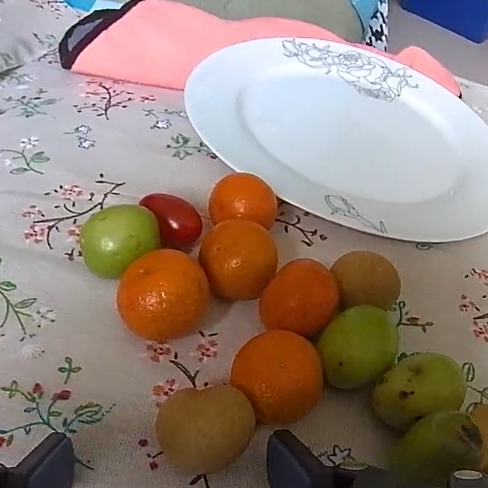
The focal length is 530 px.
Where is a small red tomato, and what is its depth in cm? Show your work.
Pixel: (179, 221)
Edges: (161, 194), (190, 246)
Apparent span = √((190 - 161)² + (246 - 194)²) = 60 px
Real span ≈ 2.7 cm
Distance = focal length × real span / apparent span = 530 × 2.7 / 60 = 23.9 cm
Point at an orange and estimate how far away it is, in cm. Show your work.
Pixel: (277, 368)
Edges: (251, 339), (308, 413)
Apparent span = √((308 - 251)² + (413 - 339)²) = 93 px
Real span ≈ 3.1 cm
Distance = focal length × real span / apparent span = 530 × 3.1 / 93 = 17.7 cm
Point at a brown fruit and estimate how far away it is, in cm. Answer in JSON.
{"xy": [367, 278], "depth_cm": 19.6}
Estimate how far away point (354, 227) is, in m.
0.224
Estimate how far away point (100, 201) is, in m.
0.248
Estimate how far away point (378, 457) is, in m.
0.171
